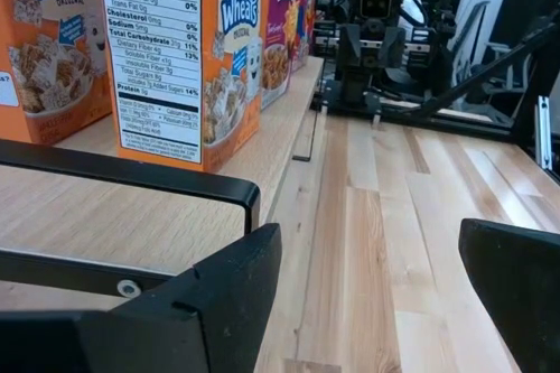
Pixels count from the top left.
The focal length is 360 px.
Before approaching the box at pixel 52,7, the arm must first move 12.6 centimetres to the left and 7.0 centimetres up.
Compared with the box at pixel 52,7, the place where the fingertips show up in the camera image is lower.
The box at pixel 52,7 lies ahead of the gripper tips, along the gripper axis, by 6.4 centimetres.
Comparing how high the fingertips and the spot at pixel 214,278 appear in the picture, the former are higher.
